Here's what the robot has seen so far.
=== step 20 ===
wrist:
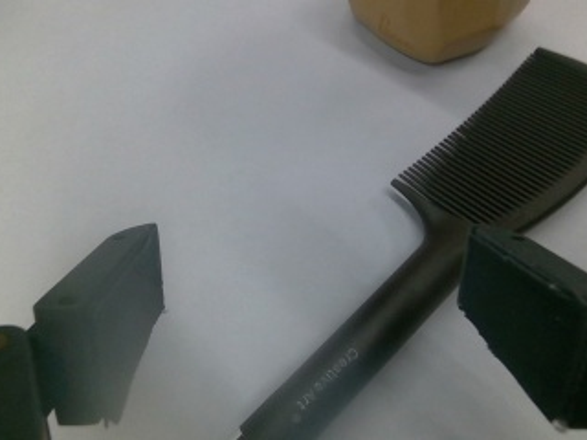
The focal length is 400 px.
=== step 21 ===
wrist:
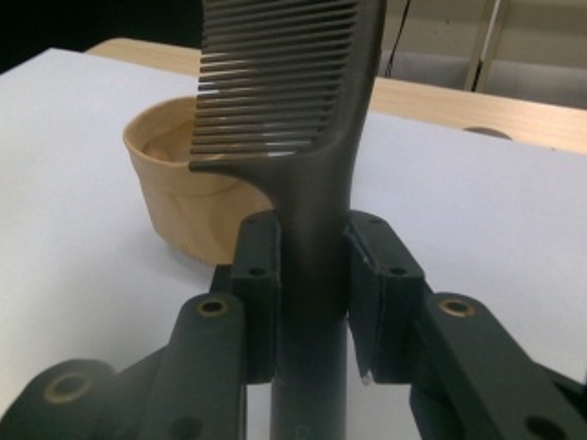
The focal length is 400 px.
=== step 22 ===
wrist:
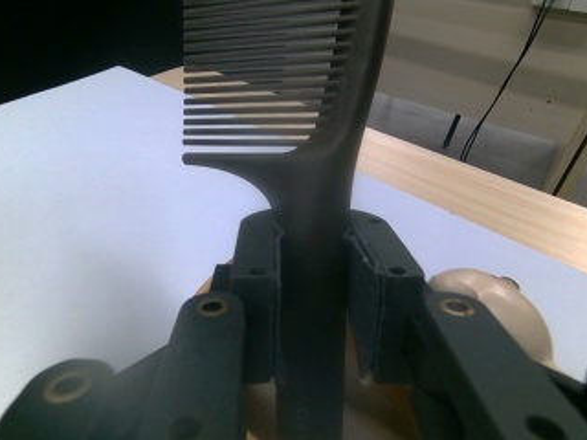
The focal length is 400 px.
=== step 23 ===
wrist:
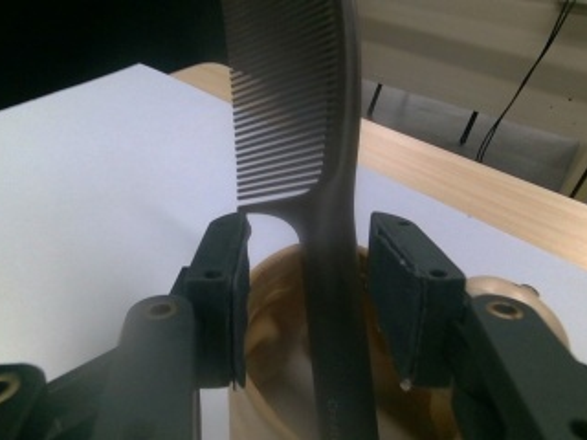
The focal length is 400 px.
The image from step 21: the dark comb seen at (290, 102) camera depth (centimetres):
8.5
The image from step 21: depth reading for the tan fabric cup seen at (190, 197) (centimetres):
20.1
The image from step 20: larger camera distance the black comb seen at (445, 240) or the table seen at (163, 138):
table
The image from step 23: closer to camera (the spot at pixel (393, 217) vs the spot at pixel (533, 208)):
spot at pixel (393, 217)
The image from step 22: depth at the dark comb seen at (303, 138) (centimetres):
10.6
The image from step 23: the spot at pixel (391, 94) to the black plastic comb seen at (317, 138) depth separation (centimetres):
193.6
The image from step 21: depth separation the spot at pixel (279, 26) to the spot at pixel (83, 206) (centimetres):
20.6
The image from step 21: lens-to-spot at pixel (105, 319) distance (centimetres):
22.1
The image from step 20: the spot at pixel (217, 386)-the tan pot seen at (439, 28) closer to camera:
spot at pixel (217, 386)
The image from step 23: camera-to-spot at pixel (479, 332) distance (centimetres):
6.9
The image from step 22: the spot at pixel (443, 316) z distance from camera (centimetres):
7.0
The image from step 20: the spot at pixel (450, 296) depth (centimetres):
15.0
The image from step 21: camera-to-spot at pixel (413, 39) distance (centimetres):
137.7
